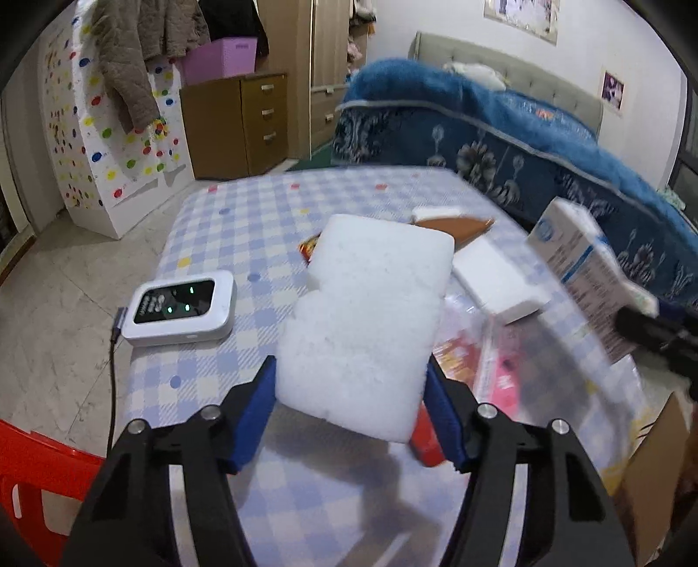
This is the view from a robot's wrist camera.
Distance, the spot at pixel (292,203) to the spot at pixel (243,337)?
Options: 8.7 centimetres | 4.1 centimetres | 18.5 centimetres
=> 18.5 centimetres
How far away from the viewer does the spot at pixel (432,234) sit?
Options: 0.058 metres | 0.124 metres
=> 0.124 metres
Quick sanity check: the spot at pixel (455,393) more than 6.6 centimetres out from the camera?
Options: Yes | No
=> Yes
